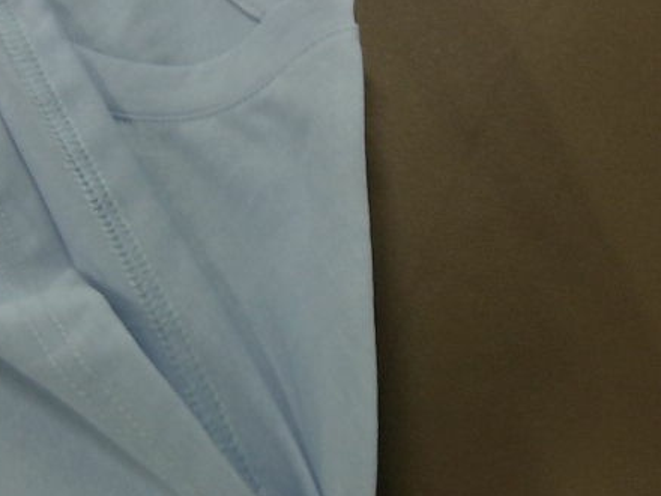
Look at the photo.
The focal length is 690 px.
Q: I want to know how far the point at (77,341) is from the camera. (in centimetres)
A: 19 cm
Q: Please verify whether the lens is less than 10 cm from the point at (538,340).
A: No
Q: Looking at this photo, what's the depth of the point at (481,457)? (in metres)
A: 0.20 m
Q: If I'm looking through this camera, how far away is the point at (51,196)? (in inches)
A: 8 in
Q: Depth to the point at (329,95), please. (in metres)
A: 0.21 m
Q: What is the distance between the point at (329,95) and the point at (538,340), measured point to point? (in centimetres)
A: 9 cm
